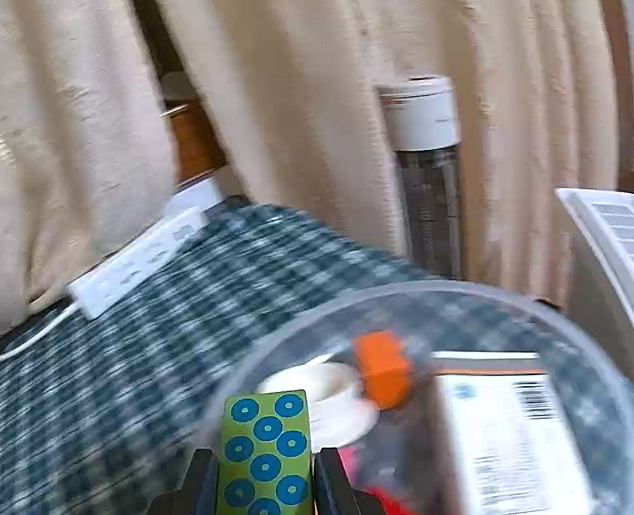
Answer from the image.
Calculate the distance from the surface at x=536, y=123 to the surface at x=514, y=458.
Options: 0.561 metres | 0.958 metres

0.958 metres

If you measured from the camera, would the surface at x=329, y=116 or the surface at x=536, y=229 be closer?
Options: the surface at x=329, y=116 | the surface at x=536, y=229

the surface at x=329, y=116

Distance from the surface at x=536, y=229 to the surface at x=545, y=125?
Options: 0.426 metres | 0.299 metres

0.299 metres

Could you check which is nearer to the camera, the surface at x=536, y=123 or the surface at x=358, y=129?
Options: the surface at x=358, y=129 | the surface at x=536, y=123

the surface at x=358, y=129

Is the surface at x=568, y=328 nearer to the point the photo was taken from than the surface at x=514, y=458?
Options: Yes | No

No

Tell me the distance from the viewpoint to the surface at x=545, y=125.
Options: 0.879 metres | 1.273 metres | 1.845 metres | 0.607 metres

0.879 metres

